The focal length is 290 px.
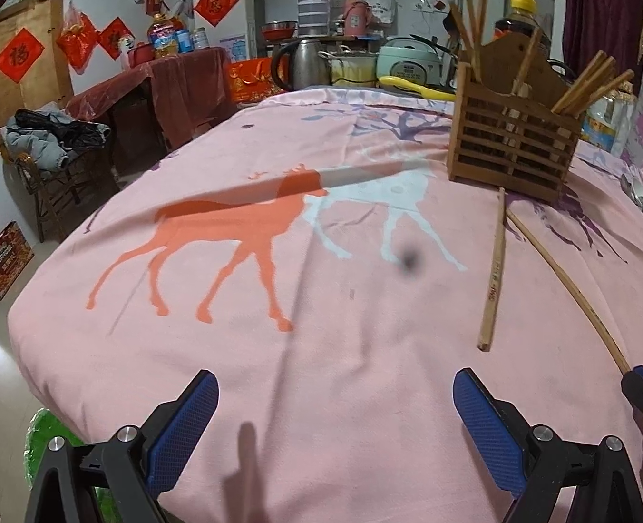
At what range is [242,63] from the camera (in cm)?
166.2

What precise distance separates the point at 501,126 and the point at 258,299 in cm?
28.9

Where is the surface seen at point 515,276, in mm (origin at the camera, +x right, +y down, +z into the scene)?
(145, 8, 185)

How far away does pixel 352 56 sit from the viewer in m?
0.804

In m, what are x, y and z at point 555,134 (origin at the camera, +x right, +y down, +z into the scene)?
(0.246, -0.146, 0.218)

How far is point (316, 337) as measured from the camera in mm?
156

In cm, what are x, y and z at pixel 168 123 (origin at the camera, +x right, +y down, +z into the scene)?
(-88.5, -81.3, 138.9)

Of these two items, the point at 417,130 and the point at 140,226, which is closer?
the point at 140,226

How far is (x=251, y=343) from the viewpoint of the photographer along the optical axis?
0.504 ft

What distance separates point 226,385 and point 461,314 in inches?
5.57

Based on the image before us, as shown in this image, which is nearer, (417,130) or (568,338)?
(568,338)

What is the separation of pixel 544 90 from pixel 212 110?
2029 millimetres

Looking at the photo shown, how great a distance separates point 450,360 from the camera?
0.459ft

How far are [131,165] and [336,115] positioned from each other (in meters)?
2.197

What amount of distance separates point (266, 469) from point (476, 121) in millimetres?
336

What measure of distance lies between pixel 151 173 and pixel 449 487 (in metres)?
0.458

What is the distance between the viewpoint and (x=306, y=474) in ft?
0.327

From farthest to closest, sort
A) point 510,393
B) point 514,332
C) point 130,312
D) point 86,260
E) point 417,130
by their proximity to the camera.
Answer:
point 417,130 → point 86,260 → point 130,312 → point 514,332 → point 510,393

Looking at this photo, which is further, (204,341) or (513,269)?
(513,269)

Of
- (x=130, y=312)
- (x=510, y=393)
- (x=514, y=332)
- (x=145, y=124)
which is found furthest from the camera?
(x=145, y=124)

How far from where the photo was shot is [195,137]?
1.672 metres

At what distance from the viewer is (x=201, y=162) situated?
0.359m

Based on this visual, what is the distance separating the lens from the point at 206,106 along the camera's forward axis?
5.484ft
